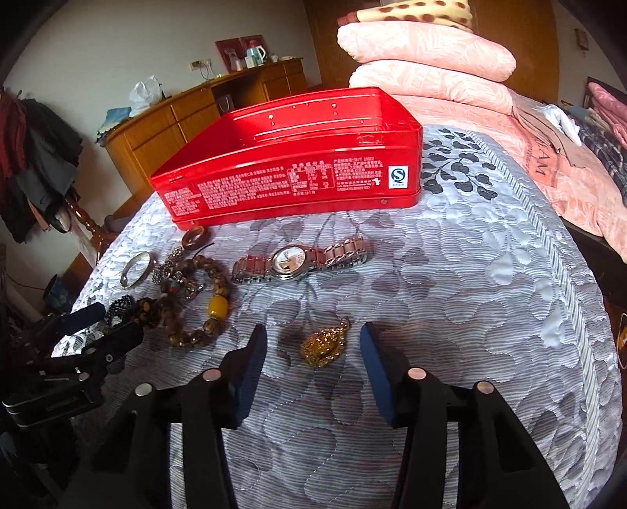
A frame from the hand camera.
Question: Tell me how far it is between the quilt near (x=450, y=282) and the gold pendant near (x=325, y=345).
Answer: Approximately 8.9 centimeters.

Question: If I'm looking through this camera, how far away is the gold pendant near (x=325, y=345)?
Answer: I'd estimate 12.5 centimeters.

Question: Find the distance between the quilt near (x=450, y=282) and the camera.
Answer: Depth: 13.7 centimeters.

Question: Find out if the open red tin near (x=290, y=172) is farther than 30 centimeters from the camera
Return a boolean.
Answer: false

